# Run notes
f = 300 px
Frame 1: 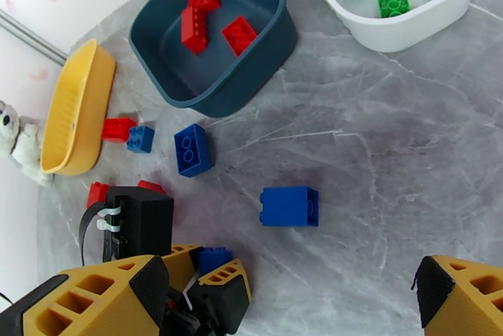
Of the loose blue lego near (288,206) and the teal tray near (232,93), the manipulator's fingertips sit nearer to the loose blue lego.
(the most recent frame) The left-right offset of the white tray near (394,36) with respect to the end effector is 88 mm right.
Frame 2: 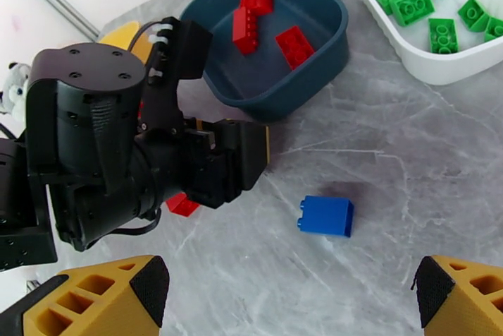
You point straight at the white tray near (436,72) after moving 134 mm right and 18 mm up.
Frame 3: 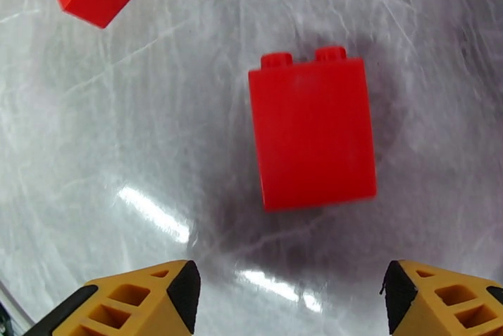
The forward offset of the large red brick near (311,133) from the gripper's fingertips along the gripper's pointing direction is 12 mm.
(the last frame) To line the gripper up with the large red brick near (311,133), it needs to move 4 mm right.
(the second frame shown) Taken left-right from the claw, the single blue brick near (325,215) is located 28 mm right.
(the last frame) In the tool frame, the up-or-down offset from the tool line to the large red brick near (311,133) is 48 mm up.
